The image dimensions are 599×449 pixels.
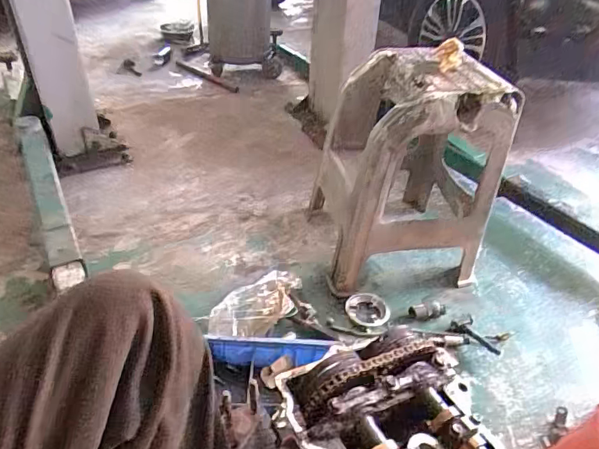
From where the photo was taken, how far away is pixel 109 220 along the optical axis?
1556 mm

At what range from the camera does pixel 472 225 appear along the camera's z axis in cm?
127.1

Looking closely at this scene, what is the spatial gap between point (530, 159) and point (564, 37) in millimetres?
768

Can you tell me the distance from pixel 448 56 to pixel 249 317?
87.1 cm

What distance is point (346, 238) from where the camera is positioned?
1.328 metres

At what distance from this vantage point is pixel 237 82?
93.72 inches

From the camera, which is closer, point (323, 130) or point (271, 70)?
point (323, 130)

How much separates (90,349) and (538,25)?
2.637 m

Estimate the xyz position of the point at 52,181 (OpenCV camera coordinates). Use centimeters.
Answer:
(-80.8, -14.2, 150.8)

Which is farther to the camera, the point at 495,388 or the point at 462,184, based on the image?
the point at 462,184

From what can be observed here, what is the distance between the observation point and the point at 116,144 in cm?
176.2

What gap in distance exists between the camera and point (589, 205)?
190.7cm

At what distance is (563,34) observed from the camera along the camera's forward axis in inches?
93.84

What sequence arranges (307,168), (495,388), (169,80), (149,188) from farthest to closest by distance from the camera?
(169,80)
(307,168)
(149,188)
(495,388)

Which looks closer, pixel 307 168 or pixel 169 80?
pixel 307 168

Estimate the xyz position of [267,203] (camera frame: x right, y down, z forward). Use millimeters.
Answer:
(-119, -80, 1730)

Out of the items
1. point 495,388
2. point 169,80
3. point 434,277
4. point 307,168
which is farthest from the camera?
point 169,80

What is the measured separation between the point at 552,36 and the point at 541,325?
5.772 ft

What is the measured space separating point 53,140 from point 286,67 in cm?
131.2

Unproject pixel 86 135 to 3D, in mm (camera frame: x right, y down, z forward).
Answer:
(-805, -335, 1740)

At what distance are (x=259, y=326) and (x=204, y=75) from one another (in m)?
1.661

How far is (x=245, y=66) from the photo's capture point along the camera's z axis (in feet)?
8.145

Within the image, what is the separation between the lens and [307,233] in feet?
5.160
